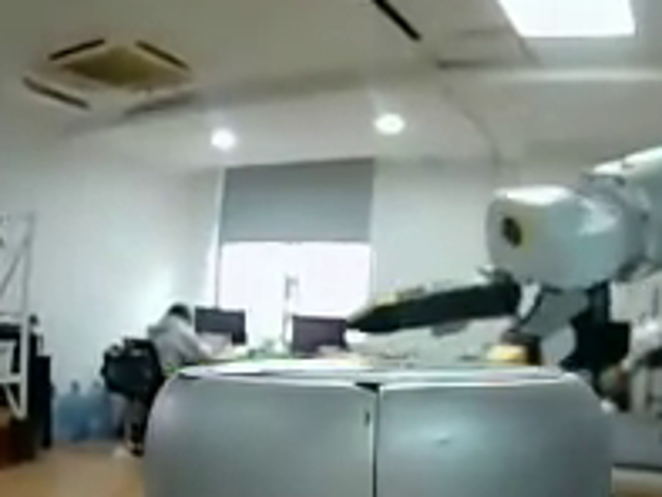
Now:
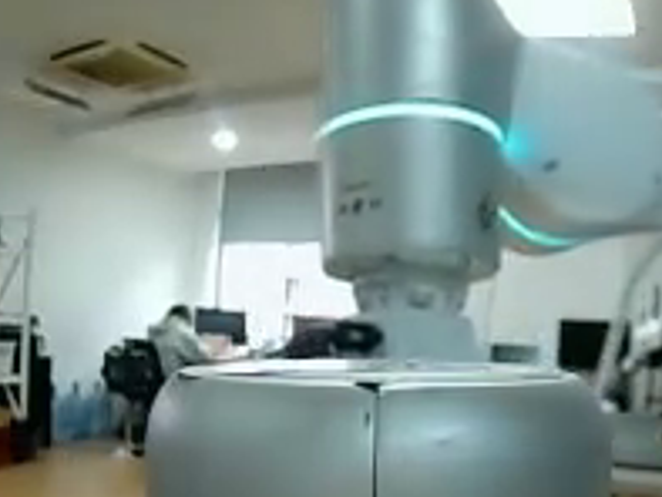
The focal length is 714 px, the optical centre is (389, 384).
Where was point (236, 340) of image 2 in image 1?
[236, 340]
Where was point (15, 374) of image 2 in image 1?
[14, 373]
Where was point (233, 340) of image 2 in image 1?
[233, 340]
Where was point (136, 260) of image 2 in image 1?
[135, 259]
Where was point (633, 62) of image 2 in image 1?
[630, 61]
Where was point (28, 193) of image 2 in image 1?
[27, 192]
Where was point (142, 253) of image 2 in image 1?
[142, 252]
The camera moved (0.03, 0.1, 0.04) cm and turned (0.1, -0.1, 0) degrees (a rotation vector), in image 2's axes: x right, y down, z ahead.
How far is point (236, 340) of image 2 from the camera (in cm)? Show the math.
In image 1: (236, 340)
Lens distortion: small
Without the rotation = (236, 340) rotated by (-0.1, 0.1, 0) degrees = (237, 341)
Disparity in x = 237 - 236 = 1 px, too small to triangulate
Estimated depth ≈ 553.1 cm
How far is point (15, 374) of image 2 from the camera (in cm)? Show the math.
In image 1: (14, 373)
Lens distortion: too large to triangulate
Estimated depth ≈ 454.8 cm
